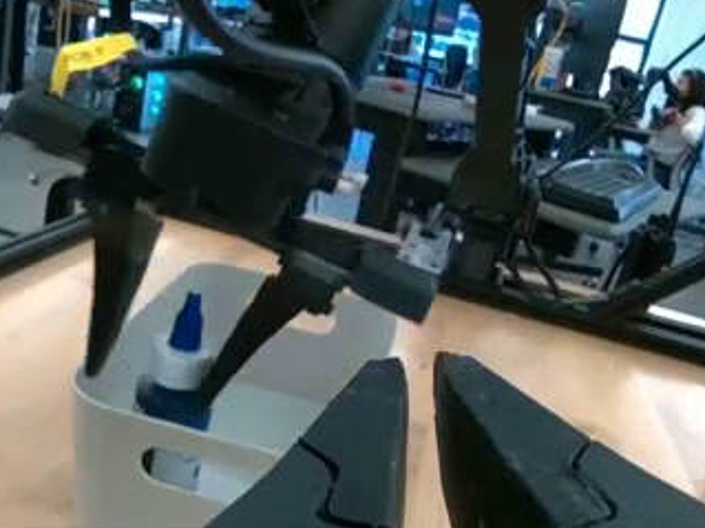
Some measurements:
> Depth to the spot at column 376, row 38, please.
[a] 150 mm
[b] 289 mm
[b]
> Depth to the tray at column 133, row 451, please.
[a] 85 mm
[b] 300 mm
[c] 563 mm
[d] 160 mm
[b]
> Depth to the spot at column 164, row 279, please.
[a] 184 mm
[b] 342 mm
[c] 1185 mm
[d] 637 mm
[d]
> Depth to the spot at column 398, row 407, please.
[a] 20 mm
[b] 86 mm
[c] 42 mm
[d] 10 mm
[b]
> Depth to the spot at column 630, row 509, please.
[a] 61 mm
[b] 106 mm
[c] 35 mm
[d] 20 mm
[a]
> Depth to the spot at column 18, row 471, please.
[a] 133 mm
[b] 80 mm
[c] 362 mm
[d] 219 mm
[c]
